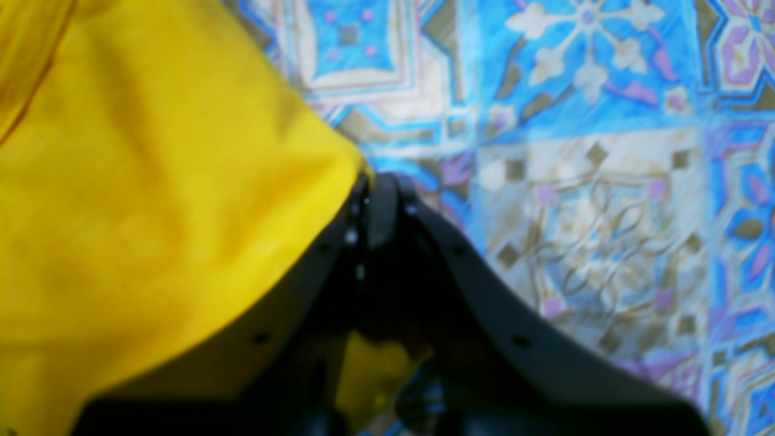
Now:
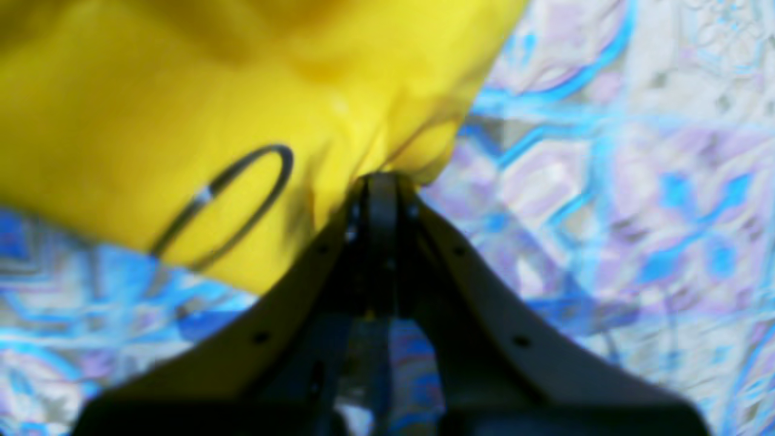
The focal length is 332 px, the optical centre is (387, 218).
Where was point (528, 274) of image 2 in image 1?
out of view
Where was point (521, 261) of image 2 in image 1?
out of view
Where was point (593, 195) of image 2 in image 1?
out of view
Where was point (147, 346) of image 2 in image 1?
out of view
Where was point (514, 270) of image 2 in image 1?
out of view
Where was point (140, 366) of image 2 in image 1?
out of view
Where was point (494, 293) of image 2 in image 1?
on the gripper
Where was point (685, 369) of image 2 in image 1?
out of view
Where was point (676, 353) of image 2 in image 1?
out of view
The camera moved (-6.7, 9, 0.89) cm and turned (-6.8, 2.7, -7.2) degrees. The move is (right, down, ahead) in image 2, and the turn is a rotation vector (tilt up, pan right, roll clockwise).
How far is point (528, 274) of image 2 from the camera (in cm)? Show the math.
Match in image 1: out of view, so can't triangulate
Depth by eye ≈ 13.2 cm
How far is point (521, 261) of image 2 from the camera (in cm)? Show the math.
Match in image 1: out of view, so can't triangulate
Depth by eye ≈ 13.0 cm
